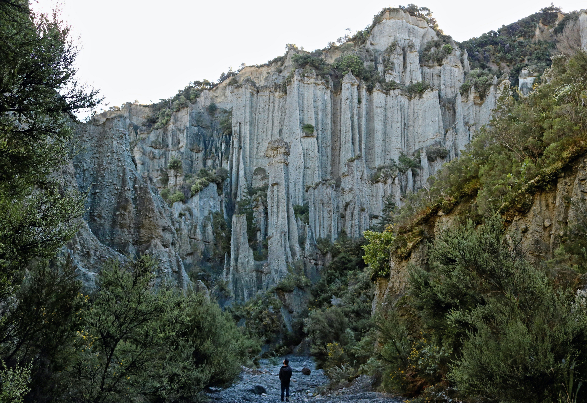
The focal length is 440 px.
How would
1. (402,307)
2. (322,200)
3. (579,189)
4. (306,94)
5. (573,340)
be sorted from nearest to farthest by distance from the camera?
(573,340), (579,189), (402,307), (322,200), (306,94)

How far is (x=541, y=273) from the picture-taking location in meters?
7.25

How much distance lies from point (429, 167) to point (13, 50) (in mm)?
49852

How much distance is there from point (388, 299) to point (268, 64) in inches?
2623

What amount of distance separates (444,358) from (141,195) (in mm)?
12800

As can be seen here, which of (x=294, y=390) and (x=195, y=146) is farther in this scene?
(x=195, y=146)

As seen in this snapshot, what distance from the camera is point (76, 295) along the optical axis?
8.57 m

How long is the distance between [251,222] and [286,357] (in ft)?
62.6

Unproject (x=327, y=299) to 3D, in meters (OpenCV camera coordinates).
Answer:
(2.65, 7.75, 34.94)

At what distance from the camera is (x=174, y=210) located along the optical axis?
46312mm

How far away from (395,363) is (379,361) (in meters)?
1.73

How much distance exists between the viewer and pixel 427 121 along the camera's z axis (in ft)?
188

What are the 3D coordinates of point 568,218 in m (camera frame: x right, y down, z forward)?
(5.66, 0.35, 9.12)

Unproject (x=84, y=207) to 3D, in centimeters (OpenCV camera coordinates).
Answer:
(-654, 20, 1383)

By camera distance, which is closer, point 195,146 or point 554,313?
point 554,313

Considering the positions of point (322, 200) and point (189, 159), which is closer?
point (322, 200)

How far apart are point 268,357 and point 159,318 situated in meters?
22.0

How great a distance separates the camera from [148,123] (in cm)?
7331

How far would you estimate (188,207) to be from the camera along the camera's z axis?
48250mm

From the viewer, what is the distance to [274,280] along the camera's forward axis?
129ft

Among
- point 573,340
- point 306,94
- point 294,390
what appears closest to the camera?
point 573,340

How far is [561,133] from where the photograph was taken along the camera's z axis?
1057cm

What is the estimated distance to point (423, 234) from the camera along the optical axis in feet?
46.7
